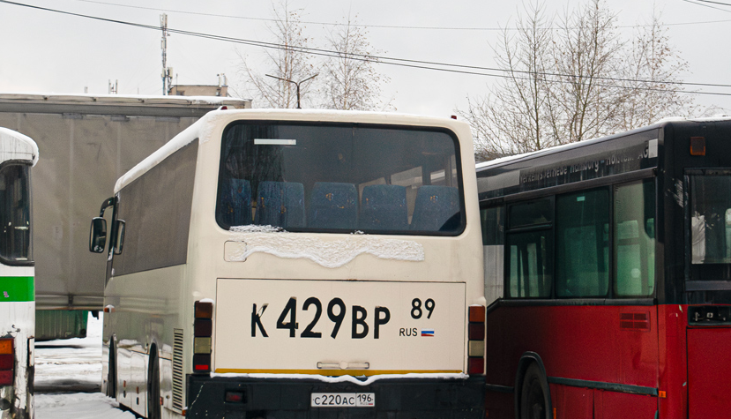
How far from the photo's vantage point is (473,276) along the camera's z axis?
1068cm

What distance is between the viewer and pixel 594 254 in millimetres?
10509

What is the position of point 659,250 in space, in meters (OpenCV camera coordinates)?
(2.07, 0.29, 9.22)

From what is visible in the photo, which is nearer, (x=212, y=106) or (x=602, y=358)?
(x=602, y=358)

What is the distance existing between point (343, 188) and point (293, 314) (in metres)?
1.07

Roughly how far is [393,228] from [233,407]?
1866 millimetres

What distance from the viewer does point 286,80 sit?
44.0m

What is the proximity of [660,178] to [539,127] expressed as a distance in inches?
1057

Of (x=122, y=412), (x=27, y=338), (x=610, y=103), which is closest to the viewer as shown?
(x=27, y=338)

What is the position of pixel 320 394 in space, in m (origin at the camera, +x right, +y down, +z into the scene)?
(-0.34, 1.42, 10.29)

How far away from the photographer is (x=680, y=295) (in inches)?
357

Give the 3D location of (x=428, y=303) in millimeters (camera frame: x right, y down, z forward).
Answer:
(500, 744, 10558)

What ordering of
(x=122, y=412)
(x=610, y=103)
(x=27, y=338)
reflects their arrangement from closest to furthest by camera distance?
(x=27, y=338), (x=122, y=412), (x=610, y=103)

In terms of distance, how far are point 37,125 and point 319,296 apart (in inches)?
384

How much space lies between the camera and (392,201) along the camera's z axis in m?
10.6

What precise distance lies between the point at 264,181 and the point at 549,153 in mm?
2833

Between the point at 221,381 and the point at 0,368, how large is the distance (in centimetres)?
159

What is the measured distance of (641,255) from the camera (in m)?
9.54

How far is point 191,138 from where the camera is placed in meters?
10.9

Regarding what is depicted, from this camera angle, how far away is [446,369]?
34.6 feet

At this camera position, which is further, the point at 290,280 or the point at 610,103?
the point at 610,103

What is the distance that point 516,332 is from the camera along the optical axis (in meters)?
12.4

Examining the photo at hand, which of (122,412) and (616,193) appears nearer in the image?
(616,193)
